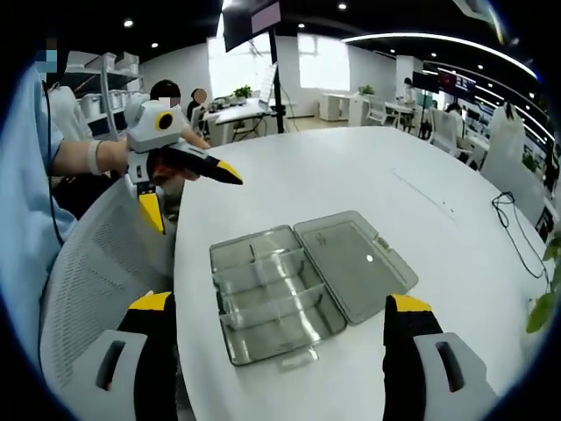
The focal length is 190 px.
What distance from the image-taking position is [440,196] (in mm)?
365

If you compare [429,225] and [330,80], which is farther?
[330,80]

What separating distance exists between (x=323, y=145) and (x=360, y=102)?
3.293m

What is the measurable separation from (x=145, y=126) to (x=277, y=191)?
1.002 feet

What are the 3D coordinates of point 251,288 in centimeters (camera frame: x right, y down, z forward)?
(-4.0, 10.0, 23.4)

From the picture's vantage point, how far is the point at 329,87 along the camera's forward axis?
4.071m

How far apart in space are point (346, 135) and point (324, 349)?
82.1 centimetres

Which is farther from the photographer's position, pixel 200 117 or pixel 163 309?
pixel 200 117

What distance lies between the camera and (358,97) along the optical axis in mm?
2936

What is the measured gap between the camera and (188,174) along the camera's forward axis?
247 millimetres

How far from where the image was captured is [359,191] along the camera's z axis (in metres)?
0.395

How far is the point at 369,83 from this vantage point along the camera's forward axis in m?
4.050

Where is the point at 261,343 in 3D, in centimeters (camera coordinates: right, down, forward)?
(-2.2, 14.7, 17.5)

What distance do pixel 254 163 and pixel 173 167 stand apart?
1.112ft

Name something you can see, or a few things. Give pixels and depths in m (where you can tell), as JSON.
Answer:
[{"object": "mesh office chair", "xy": [115, 254]}, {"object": "box", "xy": [241, 346], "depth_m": 0.171}]

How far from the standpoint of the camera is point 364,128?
0.883 meters

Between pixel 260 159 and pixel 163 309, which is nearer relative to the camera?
pixel 163 309

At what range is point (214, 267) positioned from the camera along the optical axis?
0.213 m
